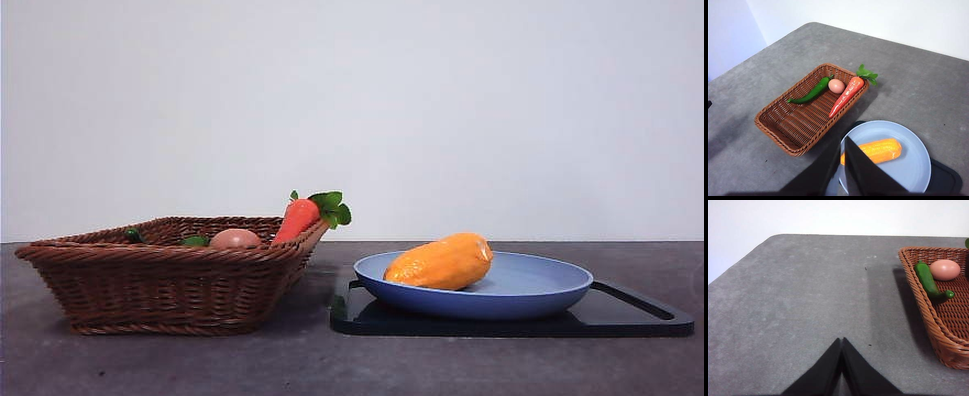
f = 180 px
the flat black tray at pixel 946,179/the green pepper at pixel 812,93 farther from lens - the green pepper
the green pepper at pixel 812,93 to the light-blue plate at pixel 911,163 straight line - 0.33 m
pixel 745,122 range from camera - 0.57 m
